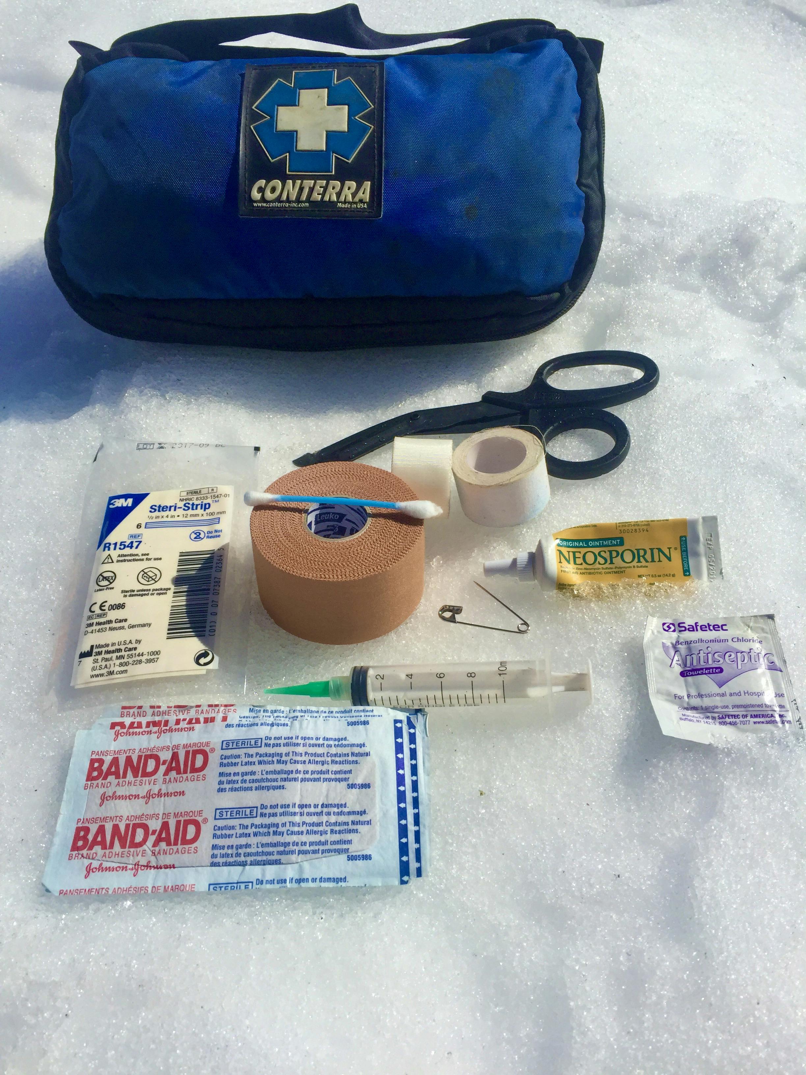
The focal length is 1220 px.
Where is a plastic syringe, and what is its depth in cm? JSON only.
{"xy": [452, 686], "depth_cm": 46.5}
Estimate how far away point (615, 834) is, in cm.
43.8
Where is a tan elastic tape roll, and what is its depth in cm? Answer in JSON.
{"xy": [338, 565], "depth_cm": 46.3}
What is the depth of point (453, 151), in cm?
53.6
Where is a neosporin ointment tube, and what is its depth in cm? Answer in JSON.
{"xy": [620, 554], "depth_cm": 49.5}
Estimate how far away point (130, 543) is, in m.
0.500
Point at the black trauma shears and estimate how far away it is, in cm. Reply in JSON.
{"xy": [525, 412], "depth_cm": 54.9}
